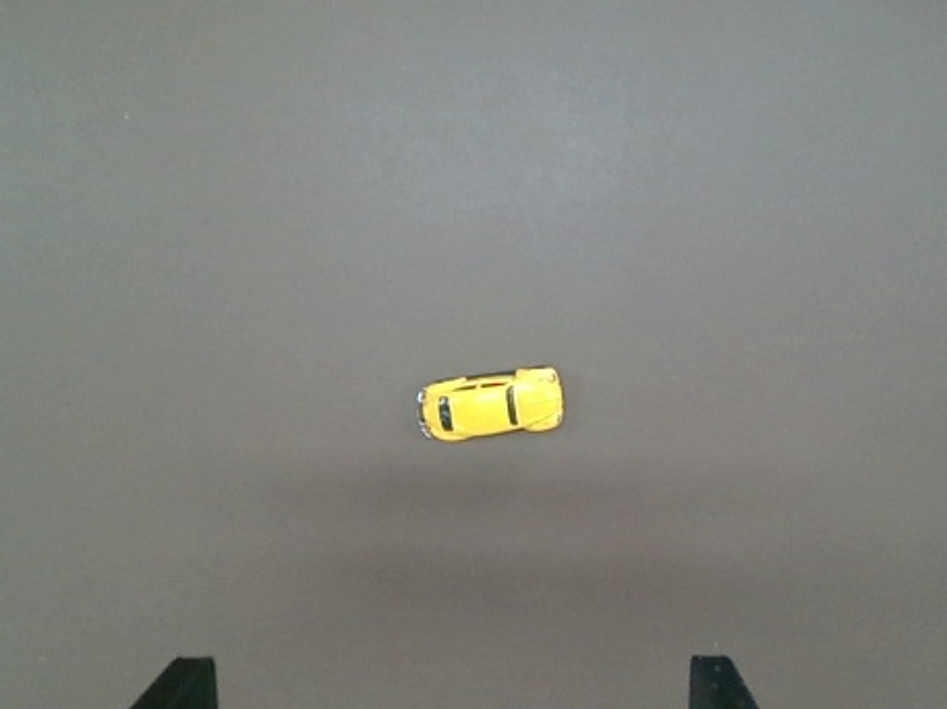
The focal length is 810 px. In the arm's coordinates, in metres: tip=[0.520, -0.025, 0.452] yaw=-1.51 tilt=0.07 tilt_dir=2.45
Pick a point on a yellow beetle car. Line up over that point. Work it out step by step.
Yellow beetle car: pixel (469, 407)
Going straight down, the gripper lands at: (520, 368)
Gap right in the image ≈ -0.038 m
Gap up in the image ≈ -0.024 m
Image right, in the arm's axes = (cos(yaw), sin(yaw)) = (cos(-1.51), sin(-1.51)) = (0.061, -0.998)
Image up, in the arm's axes = (-sin(yaw), cos(yaw)) = (0.998, 0.061)
Move = gap right × image right + gap up × image up = -0.038 × (0.061, -0.998) + (-0.024) × (0.998, 0.061) = (-0.026, 0.036) m
Target = tip + move = (0.520, -0.025) + (-0.026, 0.036) = (0.494, 0.011) m
Distance to move = √((-0.026)² + 0.036²) = 0.044 m
Lined up before the move (within 0.02 m)? 0.044 ≥ 0.02, so no
